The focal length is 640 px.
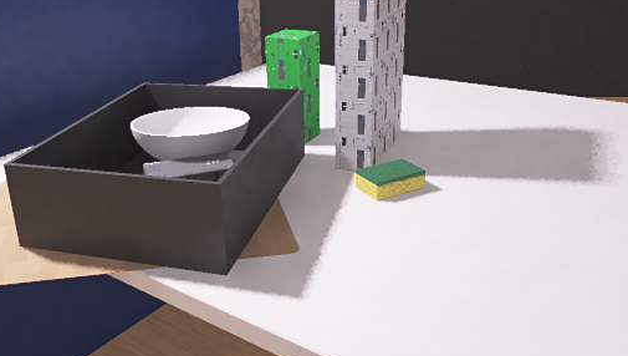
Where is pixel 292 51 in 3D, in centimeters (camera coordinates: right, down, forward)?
(-3.7, -21.8, 111.0)

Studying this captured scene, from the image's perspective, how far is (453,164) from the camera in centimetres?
108.8

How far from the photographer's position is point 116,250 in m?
0.798

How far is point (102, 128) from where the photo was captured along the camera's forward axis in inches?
39.61

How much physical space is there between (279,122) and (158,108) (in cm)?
31.1

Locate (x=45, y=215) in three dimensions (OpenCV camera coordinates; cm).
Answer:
(-34.8, 5.0, 80.4)

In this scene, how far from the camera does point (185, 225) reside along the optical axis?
0.759m

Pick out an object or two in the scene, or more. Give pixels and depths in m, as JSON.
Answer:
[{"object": "sponge", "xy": [389, 179], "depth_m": 0.961}, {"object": "box", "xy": [296, 70], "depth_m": 1.120}, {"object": "bowl", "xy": [187, 126], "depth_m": 1.066}]

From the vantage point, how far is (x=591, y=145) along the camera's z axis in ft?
3.817

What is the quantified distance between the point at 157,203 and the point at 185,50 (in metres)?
1.026

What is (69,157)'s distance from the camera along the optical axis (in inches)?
36.22

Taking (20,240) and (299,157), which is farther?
(299,157)

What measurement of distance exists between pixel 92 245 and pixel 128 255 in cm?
5.2

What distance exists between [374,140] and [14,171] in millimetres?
552

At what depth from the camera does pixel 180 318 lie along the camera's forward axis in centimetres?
179.4

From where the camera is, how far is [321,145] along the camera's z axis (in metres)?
1.179

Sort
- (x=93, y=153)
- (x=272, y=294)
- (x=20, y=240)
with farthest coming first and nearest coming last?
(x=93, y=153) → (x=20, y=240) → (x=272, y=294)

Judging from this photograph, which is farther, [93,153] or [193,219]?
[93,153]
